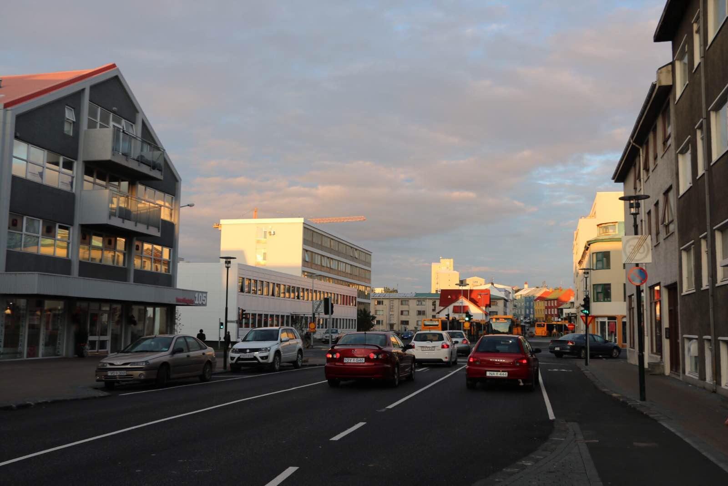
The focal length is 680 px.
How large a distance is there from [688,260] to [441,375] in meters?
8.94

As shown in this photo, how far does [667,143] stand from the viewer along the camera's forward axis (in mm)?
23641

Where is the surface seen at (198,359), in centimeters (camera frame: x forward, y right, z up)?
(2084, -512, -358)

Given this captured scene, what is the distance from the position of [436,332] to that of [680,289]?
1134 cm

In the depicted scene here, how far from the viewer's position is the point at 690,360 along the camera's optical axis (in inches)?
814

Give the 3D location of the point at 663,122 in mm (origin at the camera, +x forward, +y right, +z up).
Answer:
(24469, 10837, 4351)

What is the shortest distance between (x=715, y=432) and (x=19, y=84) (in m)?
34.5

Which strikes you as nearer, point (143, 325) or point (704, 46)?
point (704, 46)

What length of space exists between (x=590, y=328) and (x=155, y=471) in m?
71.3

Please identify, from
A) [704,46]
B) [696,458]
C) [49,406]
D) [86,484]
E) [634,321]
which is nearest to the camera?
[86,484]

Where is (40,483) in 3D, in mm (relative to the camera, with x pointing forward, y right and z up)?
(7051, -3379, -2503)

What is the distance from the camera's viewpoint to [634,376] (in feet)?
78.3

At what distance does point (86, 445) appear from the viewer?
937 centimetres

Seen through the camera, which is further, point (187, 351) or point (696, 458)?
point (187, 351)

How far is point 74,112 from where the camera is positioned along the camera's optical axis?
3197cm

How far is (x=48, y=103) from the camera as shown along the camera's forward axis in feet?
98.6

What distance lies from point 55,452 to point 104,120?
2874cm

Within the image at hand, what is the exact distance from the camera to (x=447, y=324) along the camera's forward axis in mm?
66750

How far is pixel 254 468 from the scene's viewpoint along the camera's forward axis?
7.81 m

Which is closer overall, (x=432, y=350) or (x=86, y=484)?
(x=86, y=484)

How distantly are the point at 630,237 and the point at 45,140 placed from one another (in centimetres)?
2490

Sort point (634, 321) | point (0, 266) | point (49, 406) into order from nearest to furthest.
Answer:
point (49, 406), point (0, 266), point (634, 321)

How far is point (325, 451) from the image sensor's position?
8906mm
